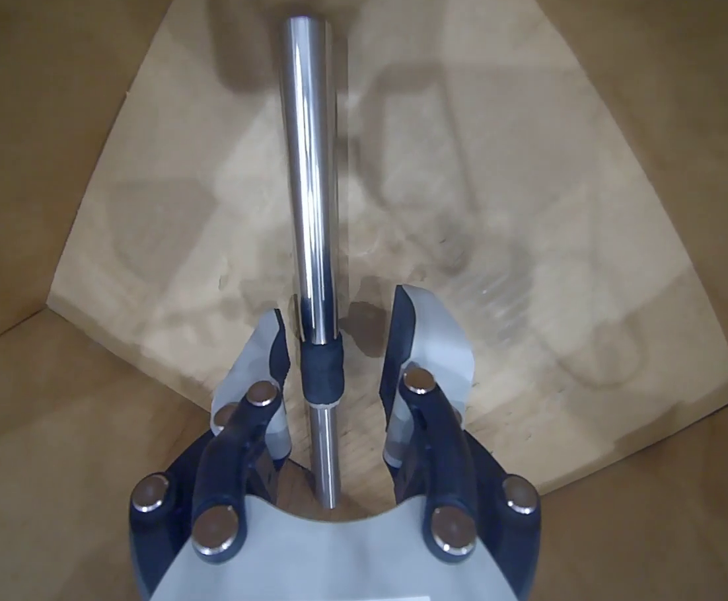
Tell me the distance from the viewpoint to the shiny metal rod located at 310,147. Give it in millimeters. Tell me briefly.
The depth is 95 mm.
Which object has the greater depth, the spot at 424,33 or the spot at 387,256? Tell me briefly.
It's the spot at 387,256.
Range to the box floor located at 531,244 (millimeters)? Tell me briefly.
Estimated at 122 mm.
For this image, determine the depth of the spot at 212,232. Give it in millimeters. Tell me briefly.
I'd estimate 125 mm.
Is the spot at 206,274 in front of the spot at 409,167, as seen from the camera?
No
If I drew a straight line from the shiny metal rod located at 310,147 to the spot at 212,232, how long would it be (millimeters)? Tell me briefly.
Best guess: 57 mm.
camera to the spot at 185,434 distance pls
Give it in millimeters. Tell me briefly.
The camera is 167 mm from the spot at 185,434.
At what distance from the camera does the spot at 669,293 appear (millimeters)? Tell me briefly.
Around 128 mm.
